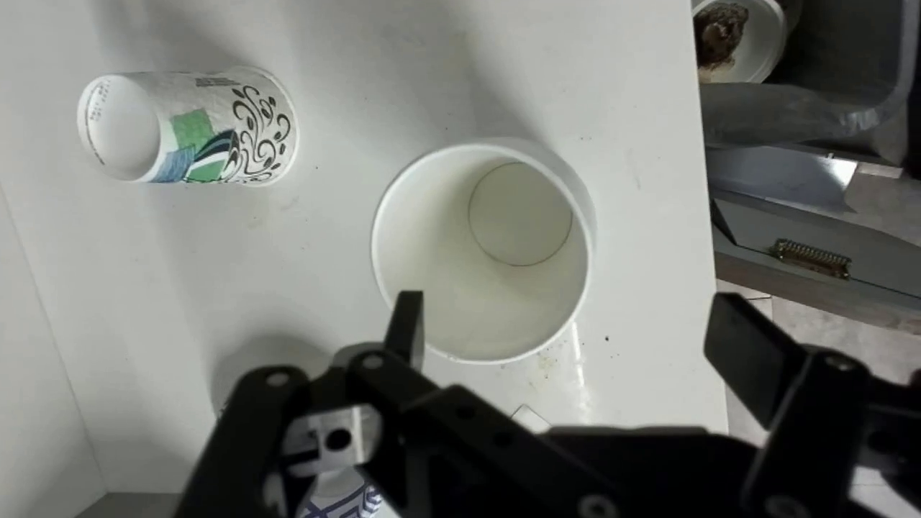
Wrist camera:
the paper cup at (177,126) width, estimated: 6.7 cm
